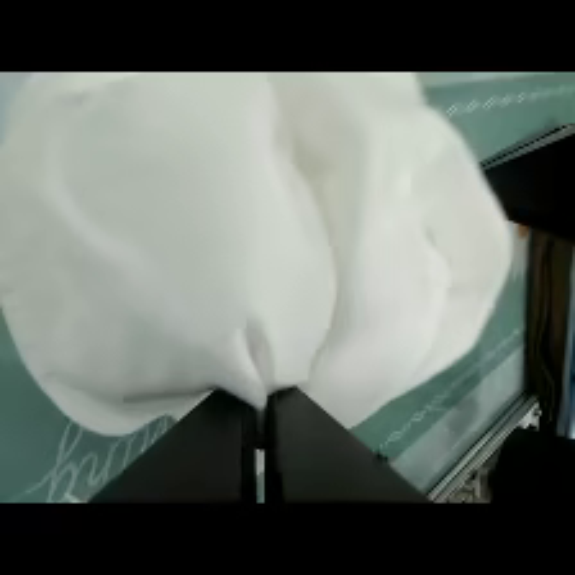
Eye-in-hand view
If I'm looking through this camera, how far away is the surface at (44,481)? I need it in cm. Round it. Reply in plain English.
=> The distance between the lens and the surface at (44,481) is 27 cm.
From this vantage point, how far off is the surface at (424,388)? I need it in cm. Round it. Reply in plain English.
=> The surface at (424,388) has a depth from the camera of 52 cm.
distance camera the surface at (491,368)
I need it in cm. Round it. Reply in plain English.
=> Relative to the camera, the surface at (491,368) sits at a depth of 62 cm.
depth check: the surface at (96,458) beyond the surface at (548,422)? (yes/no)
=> no
